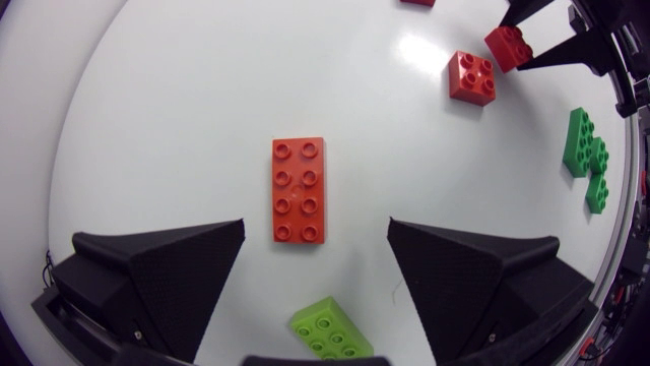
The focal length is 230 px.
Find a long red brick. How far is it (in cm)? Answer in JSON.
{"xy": [298, 190], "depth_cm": 13.3}
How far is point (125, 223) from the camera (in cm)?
18.0
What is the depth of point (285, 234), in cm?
13.2
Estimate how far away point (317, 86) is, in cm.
15.7
